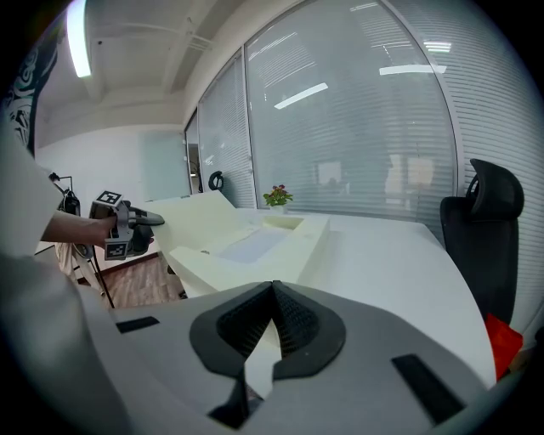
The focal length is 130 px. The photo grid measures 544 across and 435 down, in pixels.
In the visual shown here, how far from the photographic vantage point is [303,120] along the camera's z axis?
0.56m

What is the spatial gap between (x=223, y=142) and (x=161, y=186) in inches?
69.88

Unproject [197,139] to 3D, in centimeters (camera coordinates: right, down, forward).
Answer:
(-108.8, -110.9, 153.0)

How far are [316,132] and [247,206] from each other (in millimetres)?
726

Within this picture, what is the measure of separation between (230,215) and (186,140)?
2779mm

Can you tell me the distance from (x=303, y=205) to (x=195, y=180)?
98.86 inches

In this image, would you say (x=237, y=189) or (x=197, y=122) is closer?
(x=237, y=189)

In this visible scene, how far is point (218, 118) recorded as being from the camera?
108.7 cm

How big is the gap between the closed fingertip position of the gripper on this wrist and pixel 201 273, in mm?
90

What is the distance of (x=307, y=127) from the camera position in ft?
1.85

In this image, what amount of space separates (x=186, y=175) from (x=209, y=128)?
1382 mm

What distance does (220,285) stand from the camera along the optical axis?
0.417 ft

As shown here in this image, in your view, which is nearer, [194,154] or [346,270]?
[346,270]

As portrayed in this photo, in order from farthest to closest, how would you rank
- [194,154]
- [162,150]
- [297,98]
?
[194,154] > [162,150] > [297,98]

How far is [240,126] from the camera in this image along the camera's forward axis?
2.905ft

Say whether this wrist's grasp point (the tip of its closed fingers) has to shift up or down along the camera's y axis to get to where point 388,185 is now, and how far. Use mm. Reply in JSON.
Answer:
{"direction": "up", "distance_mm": 176}

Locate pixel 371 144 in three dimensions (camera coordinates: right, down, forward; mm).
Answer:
(395, -291, 405)

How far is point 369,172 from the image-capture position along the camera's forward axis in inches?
17.32

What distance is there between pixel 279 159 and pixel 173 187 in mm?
2348

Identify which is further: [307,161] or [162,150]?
[162,150]

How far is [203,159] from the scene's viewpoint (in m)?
1.48

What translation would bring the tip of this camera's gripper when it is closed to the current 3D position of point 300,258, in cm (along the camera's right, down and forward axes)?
(4.2, 0.1, 5.1)

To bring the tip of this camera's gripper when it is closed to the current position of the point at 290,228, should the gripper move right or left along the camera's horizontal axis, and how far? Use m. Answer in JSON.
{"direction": "right", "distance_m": 0.059}

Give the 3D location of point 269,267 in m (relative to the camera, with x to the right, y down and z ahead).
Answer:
(-0.005, 0.060, 0.148)

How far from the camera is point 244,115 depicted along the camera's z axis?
2.735 ft

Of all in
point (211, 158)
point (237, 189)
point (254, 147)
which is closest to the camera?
point (254, 147)

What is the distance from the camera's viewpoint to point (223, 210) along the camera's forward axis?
447 mm
